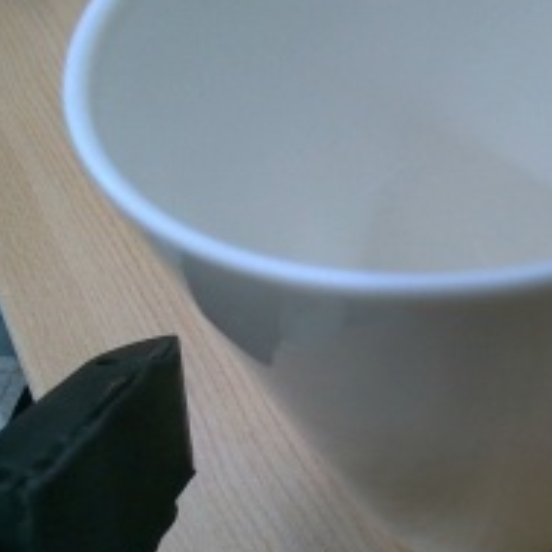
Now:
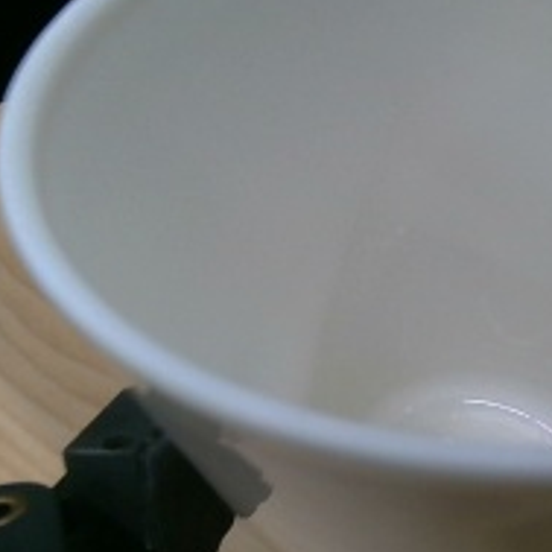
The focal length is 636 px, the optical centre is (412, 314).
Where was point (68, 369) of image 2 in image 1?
out of view
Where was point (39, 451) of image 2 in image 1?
out of view
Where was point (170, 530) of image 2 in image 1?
on the gripper
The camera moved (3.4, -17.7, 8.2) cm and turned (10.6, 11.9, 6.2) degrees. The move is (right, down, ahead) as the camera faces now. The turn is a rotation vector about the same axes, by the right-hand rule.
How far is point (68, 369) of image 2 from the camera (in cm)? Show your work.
Same point in image 1: out of view, so can't triangulate
Depth by eye ≈ 25.0 cm
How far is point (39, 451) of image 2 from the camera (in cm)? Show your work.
Same point in image 1: out of view, so can't triangulate
Depth by eye ≈ 22.5 cm
